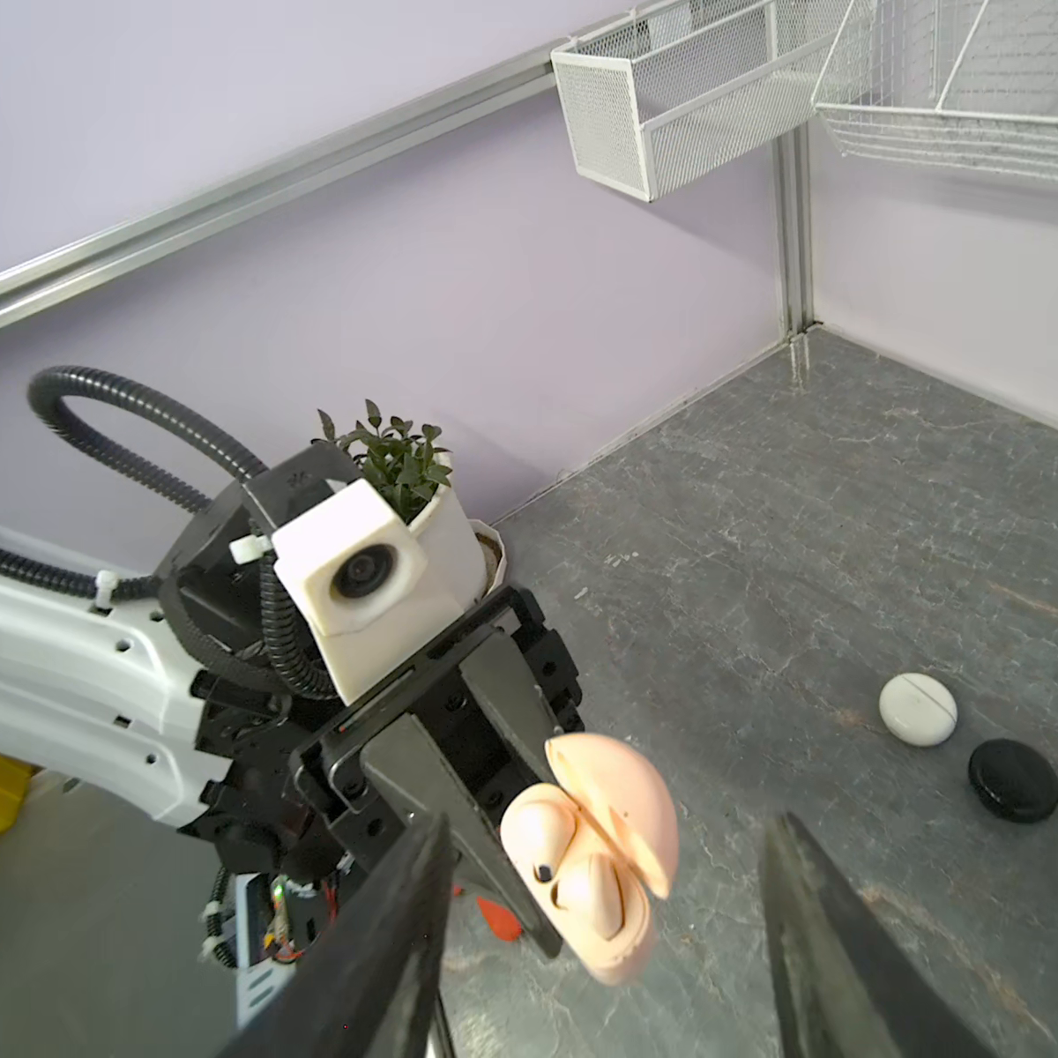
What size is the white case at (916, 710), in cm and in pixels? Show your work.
Physical span ~ 4.9 cm
Opposite edges: (902, 740), (933, 678)
Apparent span = sqrt((933 - 902)**2 + (740 - 678)**2) = 69 px
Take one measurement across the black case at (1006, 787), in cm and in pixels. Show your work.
Physical span ~ 5.0 cm
Opposite edges: (986, 808), (1040, 754)
Apparent span = sqrt((1040 - 986)**2 + (808 - 754)**2) = 76 px
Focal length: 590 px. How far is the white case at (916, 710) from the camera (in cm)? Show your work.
Depth = focal length * physical span / apparent span = 590 * 4.9 / 69 = 41.9 cm
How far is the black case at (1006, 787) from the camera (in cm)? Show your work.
Depth = focal length * physical span / apparent span = 590 * 5.0 / 76 = 38.8 cm
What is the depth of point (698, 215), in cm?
73.7
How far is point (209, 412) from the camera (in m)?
0.571
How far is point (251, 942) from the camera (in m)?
0.458
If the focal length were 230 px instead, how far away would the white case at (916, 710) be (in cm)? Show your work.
Depth = focal length * physical span / apparent span = 230 * 4.9 / 69 = 16.3 cm
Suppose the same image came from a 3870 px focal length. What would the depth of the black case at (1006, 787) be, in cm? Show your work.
Depth = focal length * physical span / apparent span = 3870 * 5.0 / 76 = 254.6 cm
